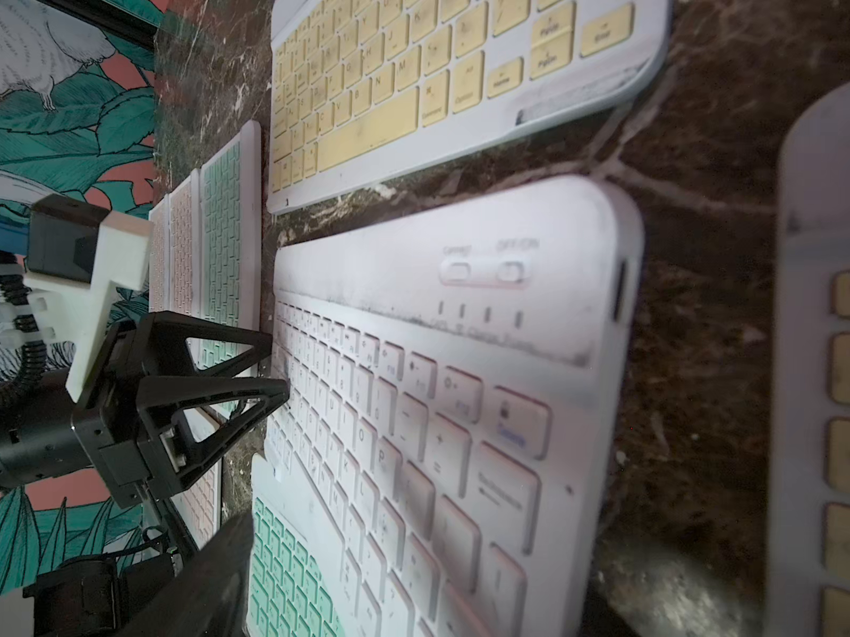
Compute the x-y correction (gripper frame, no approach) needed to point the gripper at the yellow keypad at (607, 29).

right by 6.9 cm, up by 11.5 cm

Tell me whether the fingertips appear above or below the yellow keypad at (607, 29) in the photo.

below

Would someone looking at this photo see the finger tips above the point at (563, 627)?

yes

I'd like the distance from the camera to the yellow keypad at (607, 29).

10.8 cm

